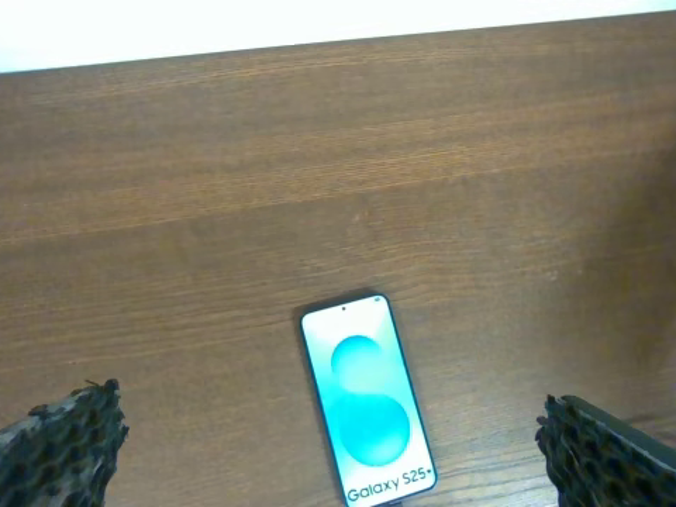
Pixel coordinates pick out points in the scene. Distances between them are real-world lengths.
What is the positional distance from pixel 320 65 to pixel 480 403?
33.0 cm

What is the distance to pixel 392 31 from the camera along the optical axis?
16.90 inches

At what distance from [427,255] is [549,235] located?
0.12m

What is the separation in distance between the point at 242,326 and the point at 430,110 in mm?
257

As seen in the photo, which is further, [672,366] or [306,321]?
[672,366]

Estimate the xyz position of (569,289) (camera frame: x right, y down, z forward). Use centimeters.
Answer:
(20.8, 3.2, 40.8)

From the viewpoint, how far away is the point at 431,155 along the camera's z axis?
0.42m

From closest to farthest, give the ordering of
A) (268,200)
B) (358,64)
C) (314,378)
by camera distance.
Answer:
(314,378) → (268,200) → (358,64)

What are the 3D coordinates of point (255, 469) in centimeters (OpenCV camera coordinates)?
(-6.4, 16.7, 35.2)

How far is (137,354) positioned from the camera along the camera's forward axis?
35.8 centimetres

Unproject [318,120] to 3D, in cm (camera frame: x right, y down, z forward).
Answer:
(-1.7, -11.9, 41.0)

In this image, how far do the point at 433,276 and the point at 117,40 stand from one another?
0.33 metres

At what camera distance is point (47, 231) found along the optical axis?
1.203 feet

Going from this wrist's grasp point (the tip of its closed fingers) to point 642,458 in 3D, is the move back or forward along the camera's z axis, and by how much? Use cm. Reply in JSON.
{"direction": "back", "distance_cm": 2.7}

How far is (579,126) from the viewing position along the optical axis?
1.444 ft

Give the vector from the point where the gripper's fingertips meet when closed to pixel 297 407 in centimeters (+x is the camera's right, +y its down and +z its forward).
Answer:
(-3.2, 8.9, 26.9)

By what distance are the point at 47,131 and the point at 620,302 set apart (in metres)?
0.52

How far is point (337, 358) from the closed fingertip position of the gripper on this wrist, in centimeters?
27.5

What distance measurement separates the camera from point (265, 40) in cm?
40.9

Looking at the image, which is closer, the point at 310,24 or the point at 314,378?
the point at 314,378

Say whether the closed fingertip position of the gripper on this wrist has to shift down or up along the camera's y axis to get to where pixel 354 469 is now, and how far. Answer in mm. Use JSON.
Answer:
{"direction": "down", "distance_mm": 134}

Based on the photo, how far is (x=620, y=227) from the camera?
42.5 cm

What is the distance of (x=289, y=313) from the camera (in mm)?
377

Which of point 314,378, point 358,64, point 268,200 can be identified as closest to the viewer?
point 314,378

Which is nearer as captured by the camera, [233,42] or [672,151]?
[233,42]

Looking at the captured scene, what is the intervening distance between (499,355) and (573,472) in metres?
0.32

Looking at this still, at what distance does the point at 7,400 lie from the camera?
341 mm
